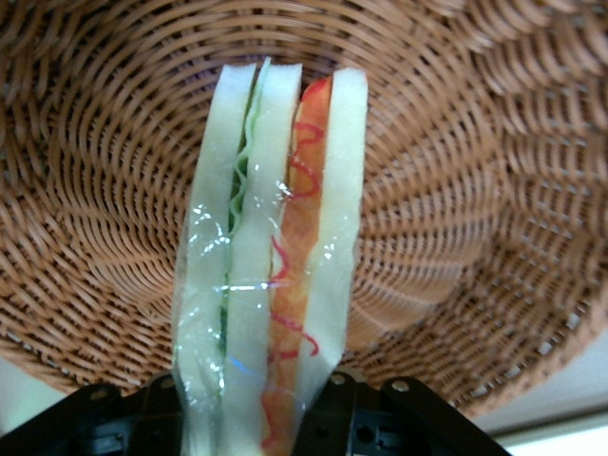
real distance the spot at x=234, y=380 to the spot at x=362, y=306 - 0.121 m
range to the spot at x=140, y=401 - 0.112 m
the spot at x=426, y=162 observed depth - 0.157 m
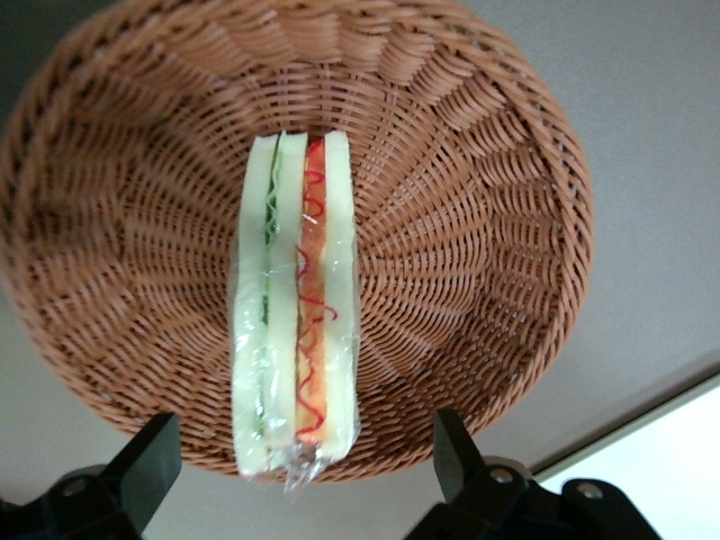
real distance the spot at x=74, y=306 to the spot at x=273, y=87 - 0.157 m
range to the spot at x=273, y=87 - 0.209 m
the spot at x=208, y=34 observed depth - 0.171 m
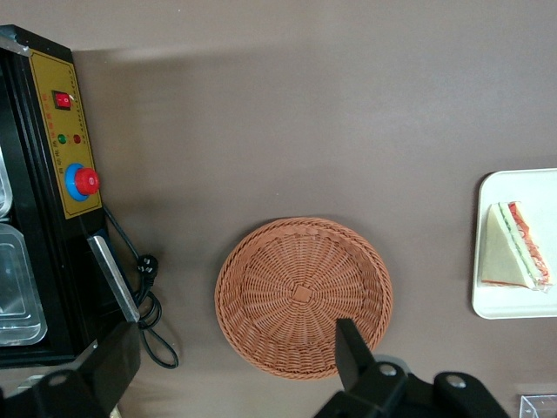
real distance the spot at x=64, y=323 to the spot at x=95, y=62 - 0.407 m
range to the spot at x=314, y=73 - 0.533 m
the spot at x=95, y=62 observed depth - 0.539 m
